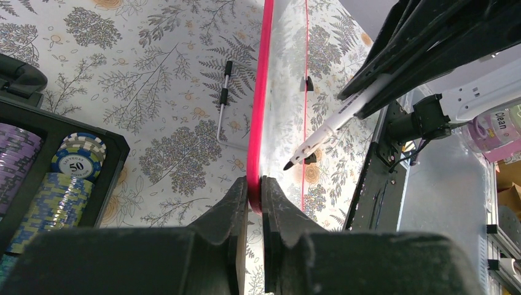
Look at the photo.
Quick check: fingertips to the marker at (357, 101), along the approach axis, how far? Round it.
about 0.04 m
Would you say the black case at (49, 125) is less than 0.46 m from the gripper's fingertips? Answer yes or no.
yes
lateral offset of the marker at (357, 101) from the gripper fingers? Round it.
0.06 m to the right
